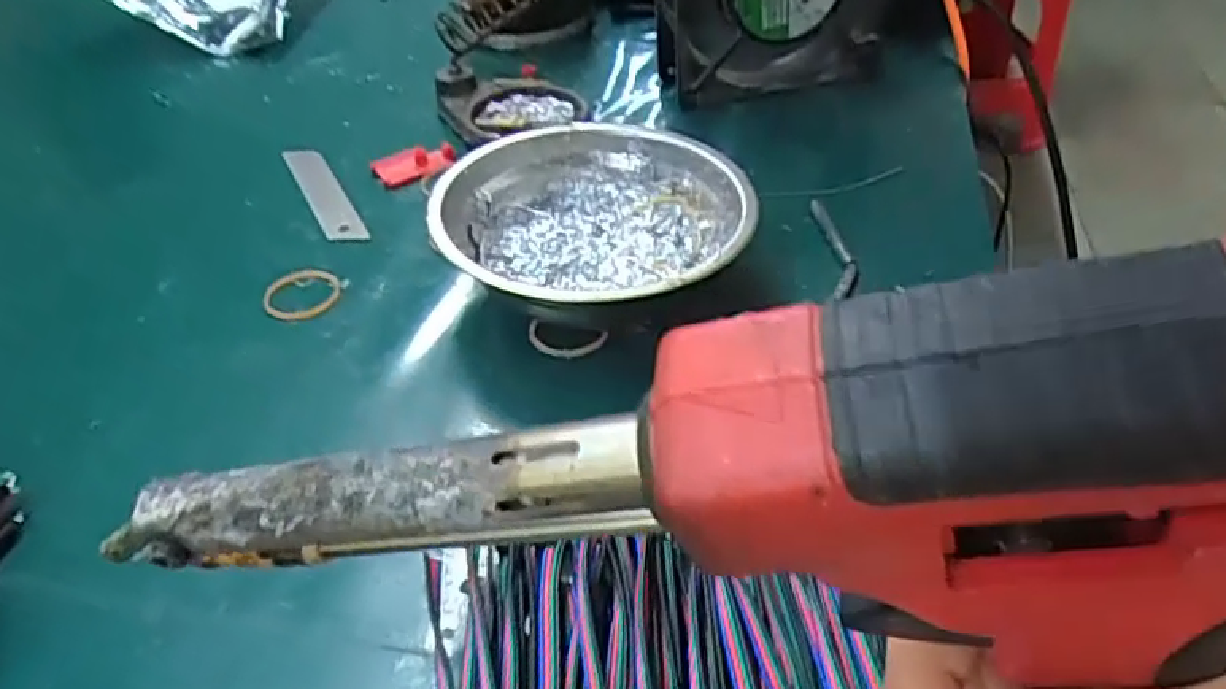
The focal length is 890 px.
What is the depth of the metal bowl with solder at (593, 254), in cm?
36.6
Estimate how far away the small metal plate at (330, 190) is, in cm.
45.4
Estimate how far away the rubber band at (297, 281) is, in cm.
39.0
